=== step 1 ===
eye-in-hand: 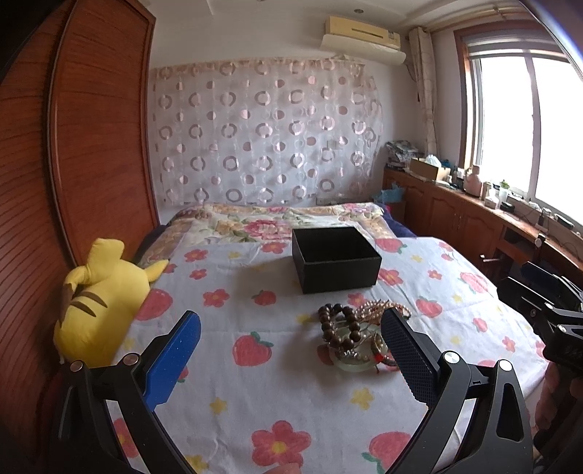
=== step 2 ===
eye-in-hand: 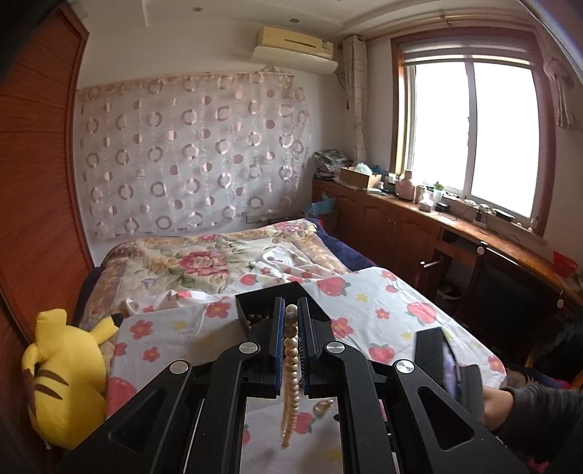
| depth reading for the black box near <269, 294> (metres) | 0.42 |
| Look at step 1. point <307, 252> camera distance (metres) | 0.44 |
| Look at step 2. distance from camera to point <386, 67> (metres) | 1.52 |
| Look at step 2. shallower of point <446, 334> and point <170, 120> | point <446, 334> |
